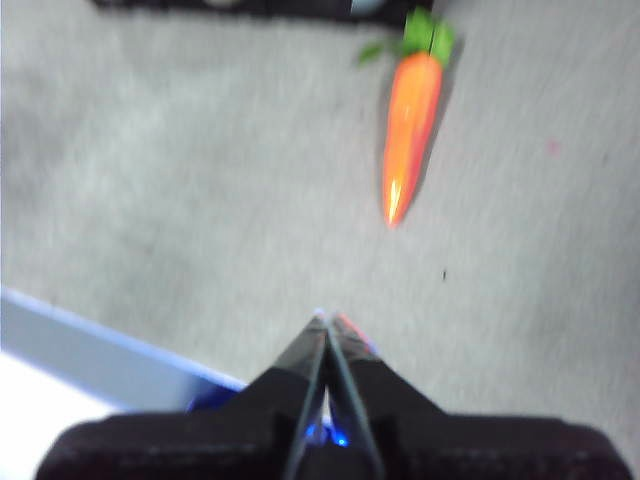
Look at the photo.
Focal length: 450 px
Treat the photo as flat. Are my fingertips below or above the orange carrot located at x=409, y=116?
below
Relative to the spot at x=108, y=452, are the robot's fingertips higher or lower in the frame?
higher
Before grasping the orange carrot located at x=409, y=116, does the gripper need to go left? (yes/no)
no
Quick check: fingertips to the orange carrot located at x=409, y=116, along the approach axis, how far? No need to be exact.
25 centimeters
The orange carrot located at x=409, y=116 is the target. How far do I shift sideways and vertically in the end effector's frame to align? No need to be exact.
right 6 centimeters, up 3 centimeters
